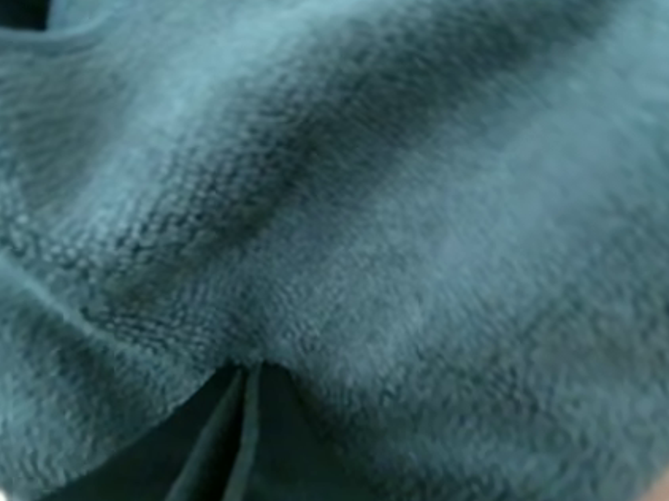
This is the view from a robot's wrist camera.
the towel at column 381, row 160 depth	0.111 m
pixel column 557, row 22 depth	0.098 m
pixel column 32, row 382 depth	0.114 m
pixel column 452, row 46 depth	0.101 m
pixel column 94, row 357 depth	0.119 m
